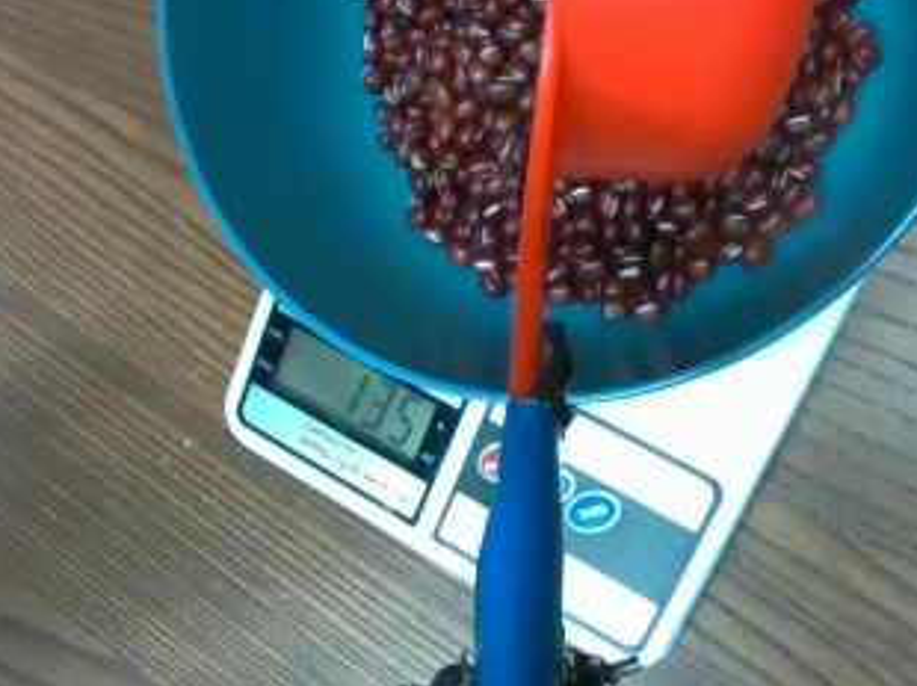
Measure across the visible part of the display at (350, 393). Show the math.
Physical span ≈ 5.0 cm
Edge pixels: (281, 356), (425, 433)
Apparent span = √((425 - 281)² + (433 - 356)²) = 163 px
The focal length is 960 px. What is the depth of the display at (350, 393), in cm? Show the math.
Depth = focal length × physical span / apparent span = 960 × 5.0 / 163 = 29.4 cm
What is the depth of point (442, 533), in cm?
27.6
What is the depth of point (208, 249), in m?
0.314
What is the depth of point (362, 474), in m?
0.282
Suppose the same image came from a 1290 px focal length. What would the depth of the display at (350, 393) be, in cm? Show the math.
Depth = focal length × physical span / apparent span = 1290 × 5.0 / 163 = 39.6 cm
